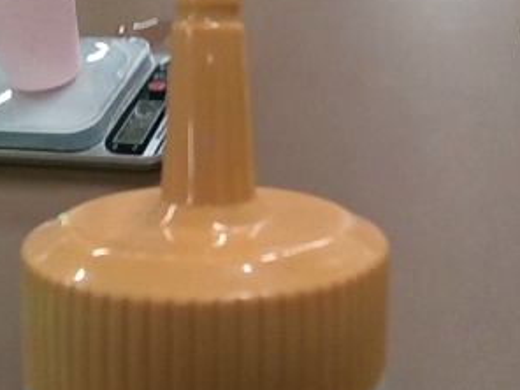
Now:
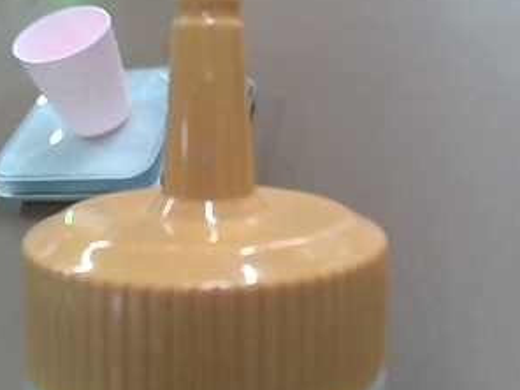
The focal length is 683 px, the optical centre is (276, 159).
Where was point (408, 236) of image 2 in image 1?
[374, 214]
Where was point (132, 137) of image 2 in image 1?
[78, 96]
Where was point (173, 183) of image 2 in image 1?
moved
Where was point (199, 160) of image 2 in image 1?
moved
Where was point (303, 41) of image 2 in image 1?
[267, 34]
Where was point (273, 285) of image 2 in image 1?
moved
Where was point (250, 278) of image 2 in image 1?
moved
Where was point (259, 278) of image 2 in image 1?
moved
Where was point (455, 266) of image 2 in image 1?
[425, 245]
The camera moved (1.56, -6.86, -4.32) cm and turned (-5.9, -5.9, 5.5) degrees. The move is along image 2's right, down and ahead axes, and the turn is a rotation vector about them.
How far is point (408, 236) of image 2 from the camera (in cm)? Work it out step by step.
In image 1: (374, 214)
Lens distortion: small
Without the rotation = (374, 214) rotated by (5.9, 5.9, -5.5) degrees = (448, 131)
Shift in y = 131 − 236 = -105 px
Pixels from centre = 131 − 159 = -28 px
Depth = (focal length × move down − pixels from centre × move ahead) ÷ shift = (683 × (-6.86) − (-28) × (-4.32)) ÷ (-105) = (-4685.38 − 120.96) ÷ (-105) = -4806.34 ÷ (-105) = 45.8 cm
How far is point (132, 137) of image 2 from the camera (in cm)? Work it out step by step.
In image 1: (78, 96)
Lens distortion: small
Without the rotation = (78, 96) rotated by (5.9, 5.9, -5.5) degrees = (142, 42)
Shift in y = 42 − 137 = -95 px
Pixels from centre = 42 − 159 = -117 px
Depth = (focal length × move down − pixels from centre × move ahead) ÷ shift = (683 × (-6.86) − (-117) × (-4.32)) ÷ (-95) = (-4685.38 − 505.44) ÷ (-95) = -5190.82 ÷ (-95) = 54.6 cm
